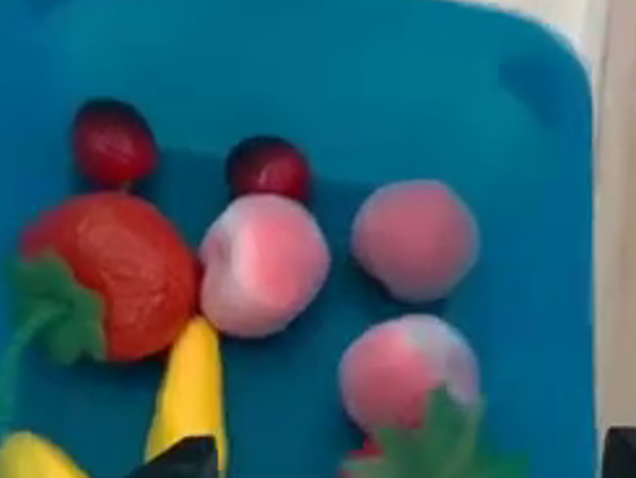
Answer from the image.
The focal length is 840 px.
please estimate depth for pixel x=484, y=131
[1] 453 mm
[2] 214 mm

2

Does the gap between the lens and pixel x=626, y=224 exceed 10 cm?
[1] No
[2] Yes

2

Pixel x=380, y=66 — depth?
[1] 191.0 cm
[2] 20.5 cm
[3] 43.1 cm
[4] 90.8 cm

2

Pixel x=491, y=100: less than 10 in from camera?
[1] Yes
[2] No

1

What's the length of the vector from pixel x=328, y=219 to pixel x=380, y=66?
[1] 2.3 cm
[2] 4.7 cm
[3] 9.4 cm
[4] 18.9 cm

2

